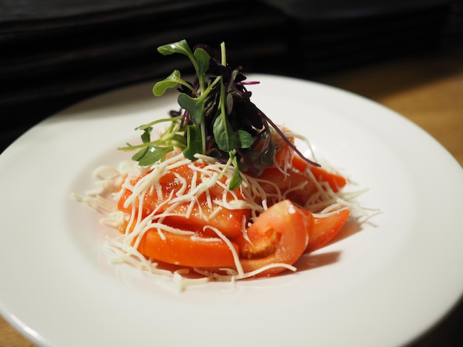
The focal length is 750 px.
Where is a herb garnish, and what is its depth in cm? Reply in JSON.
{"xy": [211, 117], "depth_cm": 34.9}
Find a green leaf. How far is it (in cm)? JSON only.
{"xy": [151, 155], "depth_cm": 35.7}
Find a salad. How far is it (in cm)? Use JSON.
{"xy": [218, 184], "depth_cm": 33.8}
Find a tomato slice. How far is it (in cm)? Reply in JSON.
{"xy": [197, 210], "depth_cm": 33.5}
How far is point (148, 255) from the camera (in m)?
0.338
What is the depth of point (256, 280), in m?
0.328
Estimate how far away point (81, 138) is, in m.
0.406
